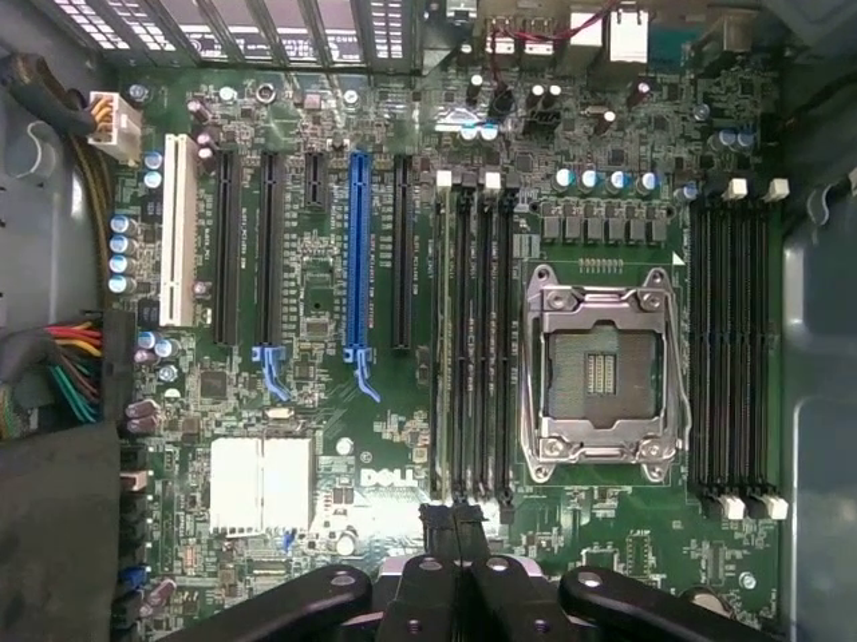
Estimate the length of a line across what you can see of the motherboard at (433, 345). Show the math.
True span ≈ 30.4 cm
Opposite edges: (137, 352), (775, 338)
Span in pixels = √((775 - 137)² + (352 - 338)²) = 638 px
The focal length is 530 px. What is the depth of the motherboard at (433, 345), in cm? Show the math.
Distance = focal length × true span / span in pixels = 530 × 30.4 / 638 = 25.3 cm
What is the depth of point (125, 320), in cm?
23.7
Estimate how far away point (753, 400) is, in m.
0.255
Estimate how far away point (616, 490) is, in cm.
25.5
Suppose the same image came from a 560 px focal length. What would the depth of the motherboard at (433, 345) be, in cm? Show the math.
Distance = focal length × true span / span in pixels = 560 × 30.4 / 638 = 26.7 cm
